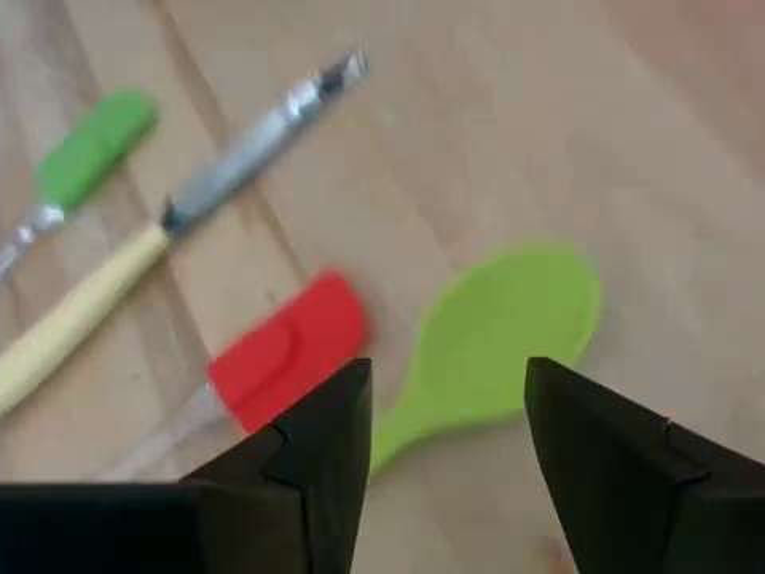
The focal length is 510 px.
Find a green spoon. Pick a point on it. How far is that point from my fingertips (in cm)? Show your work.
Where the fingertips would meet: at (447, 373), depth ≈ 10.9 cm
Green spoon: at (499, 334), depth ≈ 15.0 cm
Ahead = object depth - fingertip depth = 15.0 - 10.9 = 4.1 cm
Right of the fingertips ≈ 1.9 cm
Down from the fingertips ≈ -0.5 cm
Total distance = √(ahead² + right² + down²) = √(4.1² + 1.9² + (-0.5)²) = 4.5 cm
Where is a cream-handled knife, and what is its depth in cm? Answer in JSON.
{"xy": [61, 326], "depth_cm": 20.1}
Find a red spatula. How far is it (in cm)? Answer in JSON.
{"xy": [290, 351], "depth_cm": 17.2}
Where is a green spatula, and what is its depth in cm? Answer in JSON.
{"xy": [86, 147], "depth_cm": 23.3}
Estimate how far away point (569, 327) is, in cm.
14.5
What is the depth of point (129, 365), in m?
0.200
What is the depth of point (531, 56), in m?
0.187
